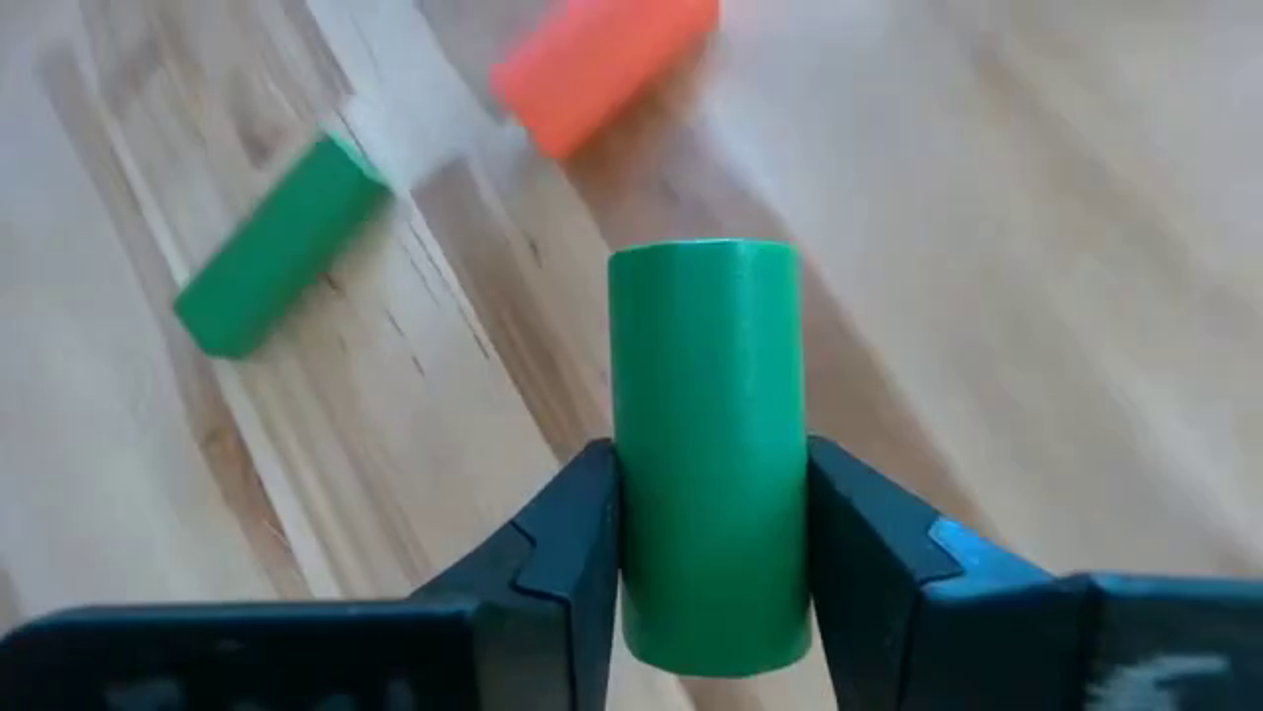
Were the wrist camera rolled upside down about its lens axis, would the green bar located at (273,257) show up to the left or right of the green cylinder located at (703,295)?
right

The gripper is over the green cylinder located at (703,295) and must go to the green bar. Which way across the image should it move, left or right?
left

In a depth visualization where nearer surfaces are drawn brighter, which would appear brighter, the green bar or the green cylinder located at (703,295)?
the green cylinder

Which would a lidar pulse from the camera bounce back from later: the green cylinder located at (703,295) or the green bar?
the green bar

